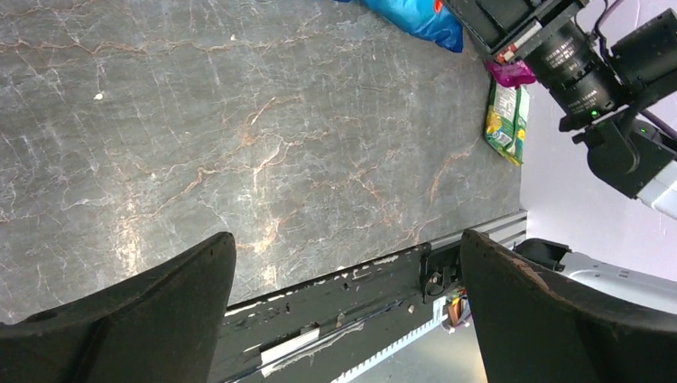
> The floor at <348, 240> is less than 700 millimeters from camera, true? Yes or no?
yes
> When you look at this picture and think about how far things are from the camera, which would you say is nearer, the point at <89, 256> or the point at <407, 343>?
the point at <89, 256>
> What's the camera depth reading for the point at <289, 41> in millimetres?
337 millimeters
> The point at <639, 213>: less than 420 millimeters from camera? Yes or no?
no
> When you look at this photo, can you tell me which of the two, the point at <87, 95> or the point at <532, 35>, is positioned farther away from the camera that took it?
the point at <532, 35>
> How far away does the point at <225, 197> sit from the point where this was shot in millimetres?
308 millimeters
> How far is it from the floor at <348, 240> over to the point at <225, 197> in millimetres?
155 millimeters
